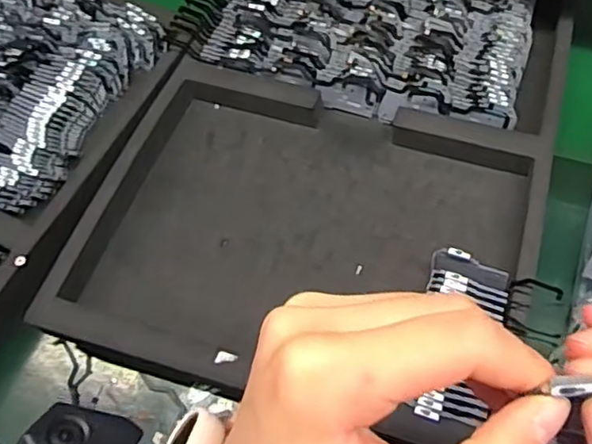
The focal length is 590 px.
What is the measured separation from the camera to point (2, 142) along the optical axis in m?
0.472

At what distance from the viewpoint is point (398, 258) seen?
1.345ft

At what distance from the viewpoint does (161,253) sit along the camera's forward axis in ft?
1.421

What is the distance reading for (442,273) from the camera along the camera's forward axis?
0.364 m

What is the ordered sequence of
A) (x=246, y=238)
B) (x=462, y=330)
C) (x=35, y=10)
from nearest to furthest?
(x=462, y=330) < (x=246, y=238) < (x=35, y=10)

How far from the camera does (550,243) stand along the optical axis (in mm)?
416

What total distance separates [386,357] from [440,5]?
0.415 m

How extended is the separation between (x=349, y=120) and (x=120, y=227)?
7.38 inches

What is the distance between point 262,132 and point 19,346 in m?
0.229

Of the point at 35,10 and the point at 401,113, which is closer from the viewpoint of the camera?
the point at 401,113

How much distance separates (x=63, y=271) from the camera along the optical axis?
408 mm

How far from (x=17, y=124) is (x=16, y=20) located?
0.341 feet

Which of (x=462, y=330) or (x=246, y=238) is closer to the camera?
(x=462, y=330)

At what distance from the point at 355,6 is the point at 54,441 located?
1.339ft

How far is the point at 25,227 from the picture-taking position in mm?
437

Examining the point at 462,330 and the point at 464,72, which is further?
the point at 464,72

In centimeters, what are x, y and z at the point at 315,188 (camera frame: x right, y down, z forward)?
(1.6, -2.5, 44.3)

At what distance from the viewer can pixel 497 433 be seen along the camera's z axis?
141 millimetres

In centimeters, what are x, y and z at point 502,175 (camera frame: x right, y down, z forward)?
(15.2, -3.4, 41.8)

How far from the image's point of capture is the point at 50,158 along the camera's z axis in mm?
466

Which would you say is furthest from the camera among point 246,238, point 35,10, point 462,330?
point 35,10

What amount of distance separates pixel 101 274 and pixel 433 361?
0.335 m

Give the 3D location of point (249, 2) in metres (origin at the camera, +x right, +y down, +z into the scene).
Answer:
(-0.037, -0.181, 0.490)
